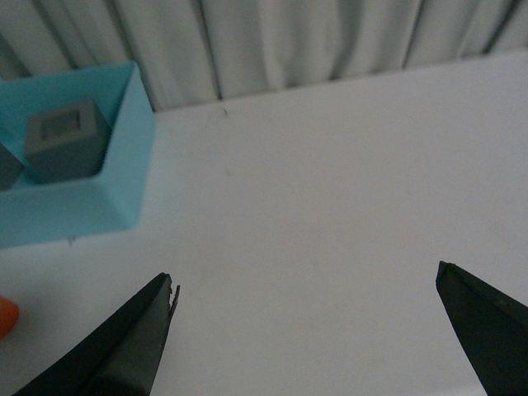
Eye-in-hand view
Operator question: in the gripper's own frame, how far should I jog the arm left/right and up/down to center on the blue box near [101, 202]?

19.3 centimeters to the left, 11.6 centimeters down.

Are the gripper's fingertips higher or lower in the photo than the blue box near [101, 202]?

Lower.

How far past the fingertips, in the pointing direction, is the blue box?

24.4 centimeters.

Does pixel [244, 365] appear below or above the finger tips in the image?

Below.

